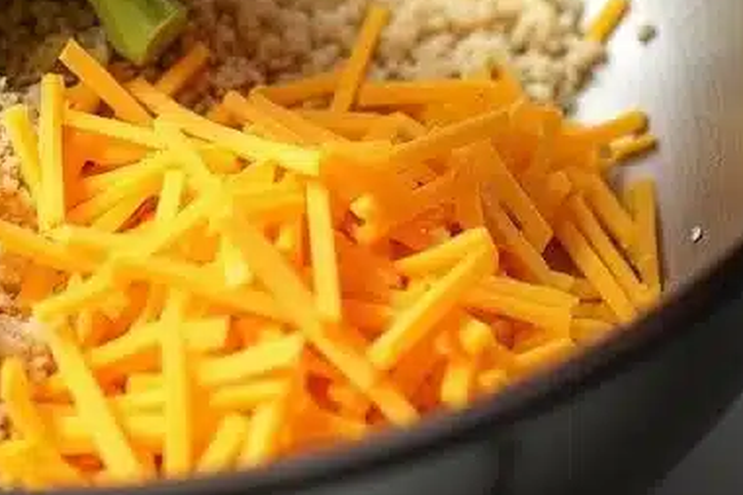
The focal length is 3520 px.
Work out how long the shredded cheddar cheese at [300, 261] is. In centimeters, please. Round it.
11cm.
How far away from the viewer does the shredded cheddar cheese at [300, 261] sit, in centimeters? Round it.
58cm.
